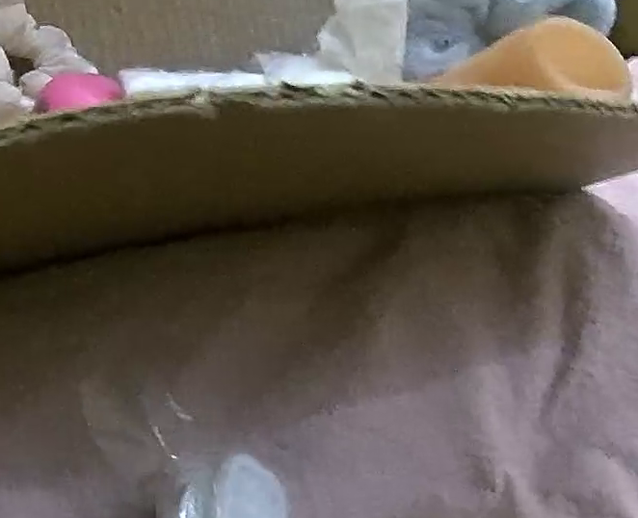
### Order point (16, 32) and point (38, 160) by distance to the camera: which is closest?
point (38, 160)

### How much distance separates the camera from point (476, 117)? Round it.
approximately 0.09 m

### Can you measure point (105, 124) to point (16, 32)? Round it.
approximately 0.11 m

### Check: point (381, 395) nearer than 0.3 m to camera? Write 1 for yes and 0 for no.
1

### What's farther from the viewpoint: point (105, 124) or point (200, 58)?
point (200, 58)

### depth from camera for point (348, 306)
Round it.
approximately 0.15 m

